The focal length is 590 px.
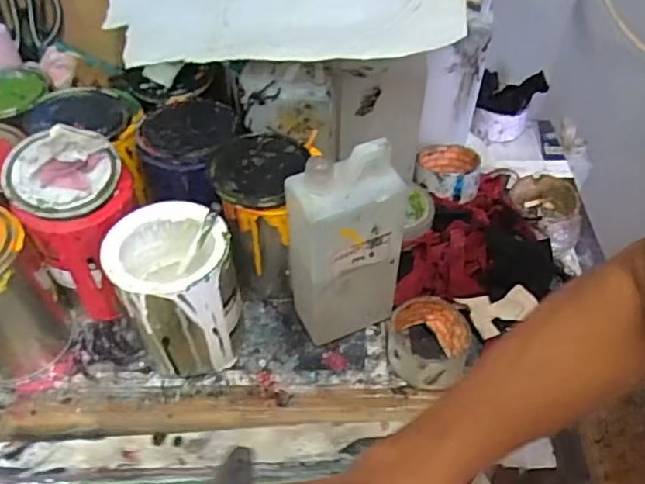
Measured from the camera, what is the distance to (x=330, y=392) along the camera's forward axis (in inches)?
22.85

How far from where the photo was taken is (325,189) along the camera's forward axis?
48.7cm

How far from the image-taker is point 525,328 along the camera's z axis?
1.215 ft

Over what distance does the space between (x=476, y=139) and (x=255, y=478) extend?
0.620 meters

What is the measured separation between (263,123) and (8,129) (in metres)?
0.261

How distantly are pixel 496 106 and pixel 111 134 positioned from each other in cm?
49.3

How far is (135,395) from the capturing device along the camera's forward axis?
58.1 centimetres

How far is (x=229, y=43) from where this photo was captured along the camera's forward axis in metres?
0.603

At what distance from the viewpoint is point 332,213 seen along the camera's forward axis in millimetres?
487

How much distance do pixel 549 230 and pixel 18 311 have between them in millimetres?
571

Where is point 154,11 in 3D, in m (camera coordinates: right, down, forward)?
(-0.181, -0.246, 0.674)

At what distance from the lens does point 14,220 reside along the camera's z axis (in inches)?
21.38

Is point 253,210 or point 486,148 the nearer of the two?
point 253,210

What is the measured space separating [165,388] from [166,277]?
0.377 feet

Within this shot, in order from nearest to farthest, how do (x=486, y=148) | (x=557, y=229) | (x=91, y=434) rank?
(x=91, y=434)
(x=557, y=229)
(x=486, y=148)

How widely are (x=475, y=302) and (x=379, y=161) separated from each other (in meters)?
0.226

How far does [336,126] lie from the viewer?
619 mm

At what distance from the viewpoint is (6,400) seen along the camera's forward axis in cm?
57.6

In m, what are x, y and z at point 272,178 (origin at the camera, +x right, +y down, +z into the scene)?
(-0.047, -0.058, 0.577)

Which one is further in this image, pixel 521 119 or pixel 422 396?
pixel 521 119

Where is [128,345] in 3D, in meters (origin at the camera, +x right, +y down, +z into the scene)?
(-0.204, 0.112, 0.619)

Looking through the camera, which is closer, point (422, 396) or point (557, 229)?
point (422, 396)

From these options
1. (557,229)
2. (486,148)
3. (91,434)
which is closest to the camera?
(91,434)
